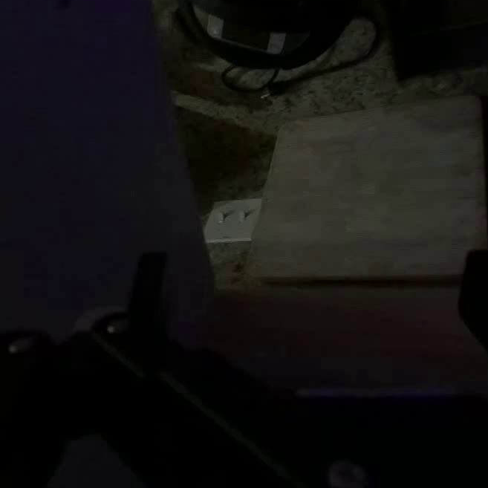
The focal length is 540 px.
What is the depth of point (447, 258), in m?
0.801
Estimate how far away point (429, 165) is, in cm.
92.1
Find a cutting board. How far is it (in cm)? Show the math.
Position in the image: (373, 215)
Endpoints: (263, 195), (484, 186)
Span in pixels = √((484 - 263)² + (195 - 186)²) = 221 px
Real span ≈ 37.5 cm
Depth = focal length × real span / span in pixels = 540 × 37.5 / 221 = 91.6 cm
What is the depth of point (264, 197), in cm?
103.4
